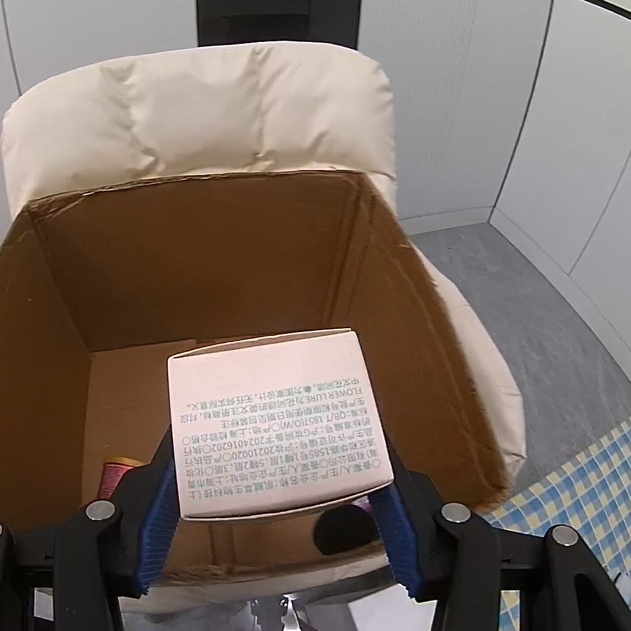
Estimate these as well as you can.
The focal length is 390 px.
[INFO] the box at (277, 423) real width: 5.0 cm.
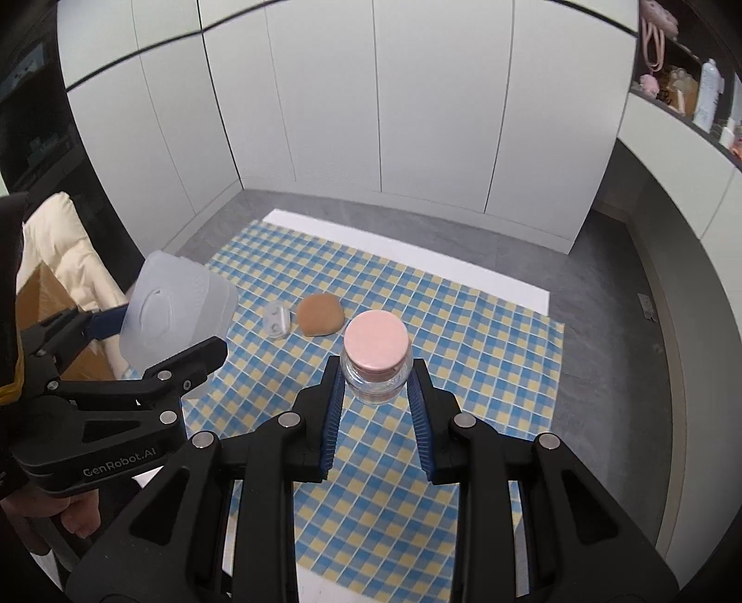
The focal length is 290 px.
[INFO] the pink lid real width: 2.1 cm.
